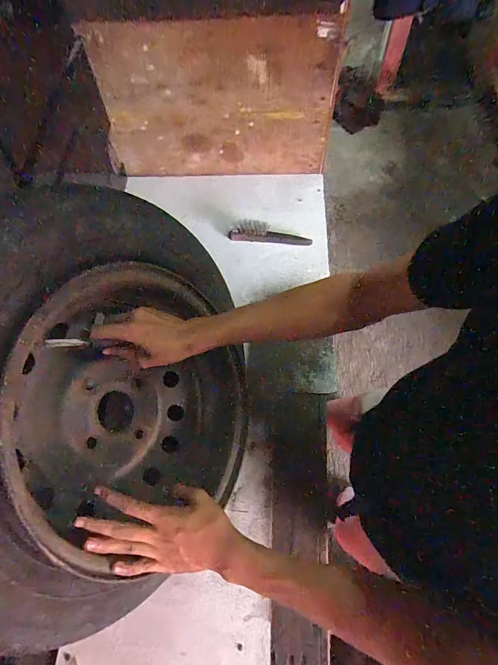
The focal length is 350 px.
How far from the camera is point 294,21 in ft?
2.15

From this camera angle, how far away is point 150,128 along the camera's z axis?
0.88 m

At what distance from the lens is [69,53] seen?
724 mm

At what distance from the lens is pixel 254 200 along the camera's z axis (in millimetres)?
950

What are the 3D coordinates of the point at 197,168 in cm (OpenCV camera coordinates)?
(-14.4, -45.0, 97.9)

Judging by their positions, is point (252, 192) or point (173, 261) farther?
point (252, 192)

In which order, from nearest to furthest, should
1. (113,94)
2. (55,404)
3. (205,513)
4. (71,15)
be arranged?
1. (205,513)
2. (55,404)
3. (71,15)
4. (113,94)

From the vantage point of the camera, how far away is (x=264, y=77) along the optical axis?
2.506 ft

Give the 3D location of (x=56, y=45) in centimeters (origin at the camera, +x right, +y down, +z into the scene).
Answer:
(-39.1, -57.9, 72.2)

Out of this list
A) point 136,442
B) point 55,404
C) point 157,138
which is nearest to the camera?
point 55,404

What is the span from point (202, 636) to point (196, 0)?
3.562ft

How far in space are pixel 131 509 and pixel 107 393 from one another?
17.4cm

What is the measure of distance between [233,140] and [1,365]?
764mm

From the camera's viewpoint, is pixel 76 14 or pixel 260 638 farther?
pixel 76 14

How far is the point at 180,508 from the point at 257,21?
816 millimetres

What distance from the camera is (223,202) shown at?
945 millimetres

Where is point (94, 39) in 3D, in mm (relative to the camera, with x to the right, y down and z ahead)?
(-303, -571, 698)

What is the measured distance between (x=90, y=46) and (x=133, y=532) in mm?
880

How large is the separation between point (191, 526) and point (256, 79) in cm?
85.4

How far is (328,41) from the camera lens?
0.73 meters

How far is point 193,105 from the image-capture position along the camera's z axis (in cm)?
83.2

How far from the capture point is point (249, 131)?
0.88 metres

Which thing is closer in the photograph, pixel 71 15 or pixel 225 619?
pixel 225 619
